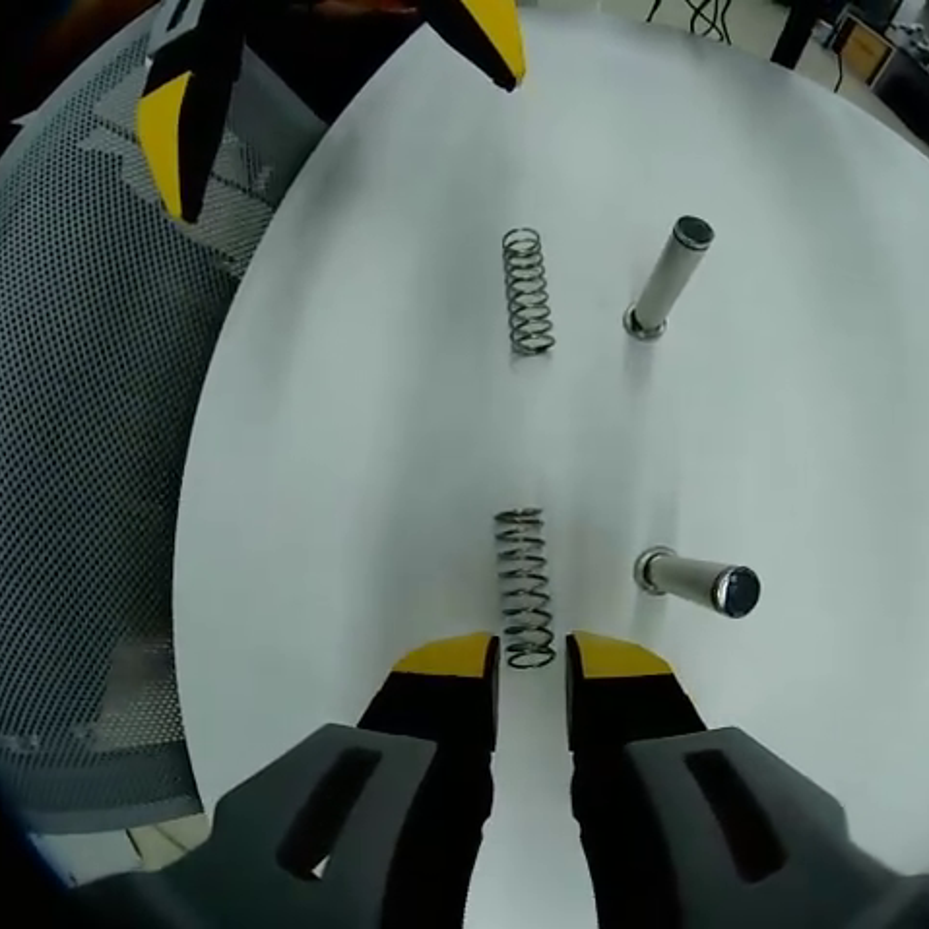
Query: Do you know how wide the spring at (522, 571) is? In centimetres, please. Leave out the unit.
Result: 1.6
Query: Distance from camera: which is greater, the spring at (522, 571) or the pin at (699, 578)?
Result: spring
Query: What's the 3D distance the pin at (699, 578) to the spring at (522, 571)? In centimetres, please. Leave out the unit.
Result: 6.0
